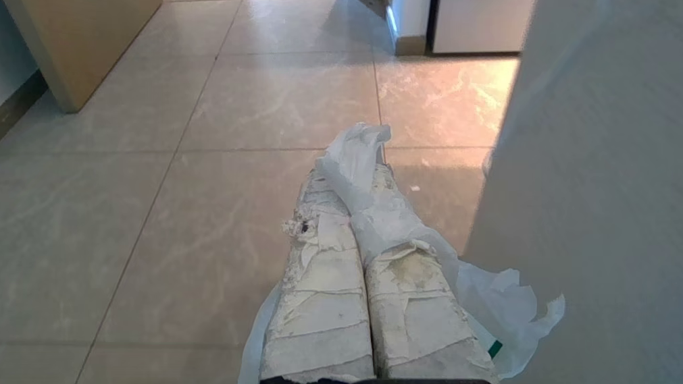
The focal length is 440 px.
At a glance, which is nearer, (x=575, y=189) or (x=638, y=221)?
(x=638, y=221)

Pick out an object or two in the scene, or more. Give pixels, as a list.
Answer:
- bag (373,210)

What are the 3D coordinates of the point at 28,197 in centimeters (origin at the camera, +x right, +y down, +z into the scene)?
(-85.4, 1.5, 113.0)

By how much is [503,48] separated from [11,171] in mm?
1673

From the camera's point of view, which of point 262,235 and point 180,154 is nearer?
point 262,235

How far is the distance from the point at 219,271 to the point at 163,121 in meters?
0.670

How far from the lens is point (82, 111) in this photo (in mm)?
1437

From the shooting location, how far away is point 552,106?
36.4cm

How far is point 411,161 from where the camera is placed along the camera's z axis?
1226mm

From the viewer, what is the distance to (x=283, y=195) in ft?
3.705

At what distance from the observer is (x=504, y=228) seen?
18.84 inches

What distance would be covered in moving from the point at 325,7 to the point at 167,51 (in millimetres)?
755

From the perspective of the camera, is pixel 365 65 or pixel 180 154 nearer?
pixel 180 154

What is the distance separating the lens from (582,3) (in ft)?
1.031

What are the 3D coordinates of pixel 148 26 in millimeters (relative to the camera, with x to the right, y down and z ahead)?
(-876, -751, 1935)

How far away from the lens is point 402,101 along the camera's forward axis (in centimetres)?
144.7

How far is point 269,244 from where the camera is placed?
1011 mm

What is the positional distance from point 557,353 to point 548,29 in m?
0.265
